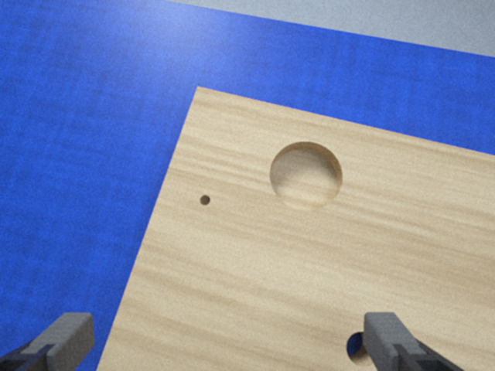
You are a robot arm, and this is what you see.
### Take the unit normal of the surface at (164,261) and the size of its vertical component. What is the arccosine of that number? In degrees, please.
0

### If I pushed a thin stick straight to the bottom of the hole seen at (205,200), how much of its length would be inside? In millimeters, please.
9

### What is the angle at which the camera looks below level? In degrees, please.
75

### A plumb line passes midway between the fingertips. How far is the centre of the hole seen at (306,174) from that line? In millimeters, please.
72

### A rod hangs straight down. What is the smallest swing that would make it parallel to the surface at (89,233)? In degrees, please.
90

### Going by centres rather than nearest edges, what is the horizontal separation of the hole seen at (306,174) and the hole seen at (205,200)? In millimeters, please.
48

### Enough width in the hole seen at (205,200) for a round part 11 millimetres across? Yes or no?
no

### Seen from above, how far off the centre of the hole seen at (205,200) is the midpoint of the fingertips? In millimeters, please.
54

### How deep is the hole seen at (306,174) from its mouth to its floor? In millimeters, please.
11

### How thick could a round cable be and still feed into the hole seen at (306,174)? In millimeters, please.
34

